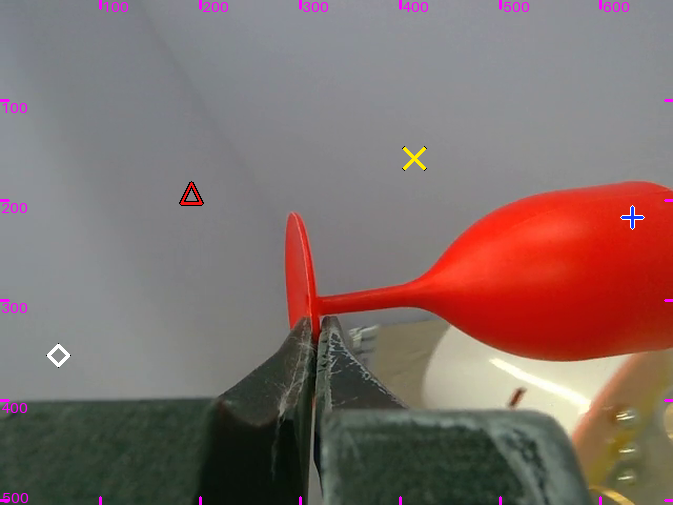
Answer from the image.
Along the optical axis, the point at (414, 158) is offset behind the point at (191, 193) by 0.088 m.
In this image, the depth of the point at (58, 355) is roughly 0.322 m.
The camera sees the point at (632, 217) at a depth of 0.163 m.
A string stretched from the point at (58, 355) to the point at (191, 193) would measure 0.241 m.
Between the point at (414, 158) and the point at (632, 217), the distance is 0.444 m.
